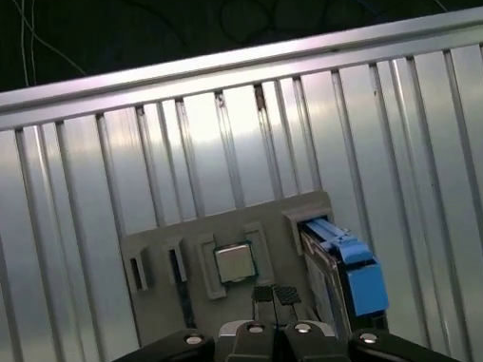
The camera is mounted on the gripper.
[INFO] grip width for the square processor chip: 3.4 cm.
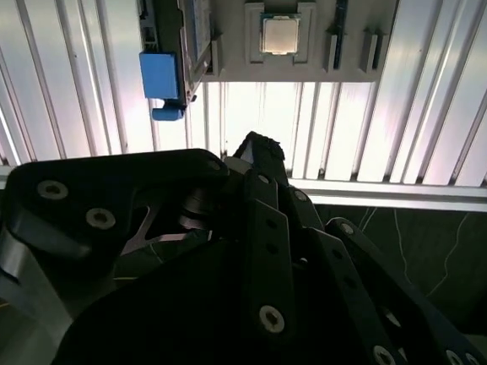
[INFO] grip width for the small square processor chip: 3.3 cm.
